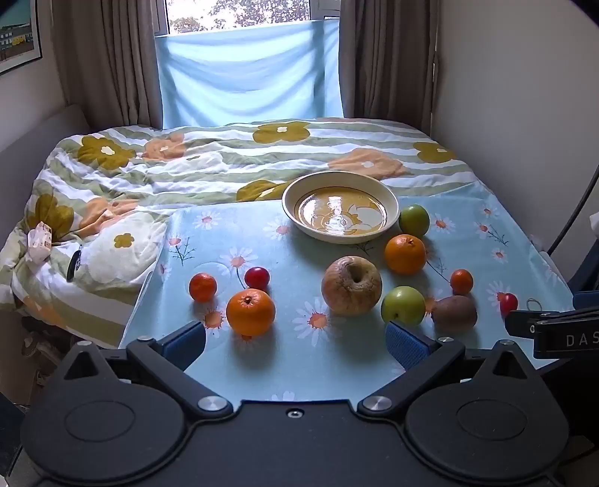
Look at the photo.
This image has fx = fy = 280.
How far from pixel (351, 120) is pixel (228, 251), in inches? Digits only.
49.1
How far from pixel (272, 147) is pixel (136, 59), in inches? Digits only.
40.7
How far from pixel (277, 285) is pixel (238, 74), in inches? Digits only.
61.1
Estimate the distance from the camera to pixel (272, 147). Use inches. Digits only.
43.9
Quick one: pixel (361, 269) or pixel (351, 120), which is farther out from the camera?
pixel (351, 120)
Can you tell how far pixel (136, 59) is from the camera, in inches? Digits only.
42.4
